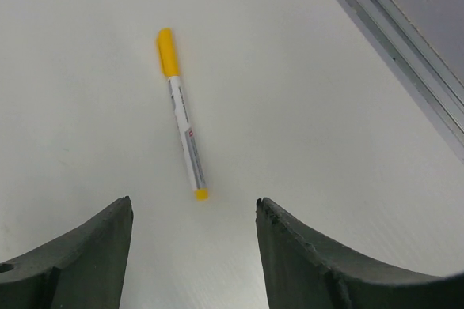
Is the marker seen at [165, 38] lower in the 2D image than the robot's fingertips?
No.
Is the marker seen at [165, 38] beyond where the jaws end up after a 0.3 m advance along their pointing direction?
No.
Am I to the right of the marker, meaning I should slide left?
Yes.
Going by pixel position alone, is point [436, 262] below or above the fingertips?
Below.
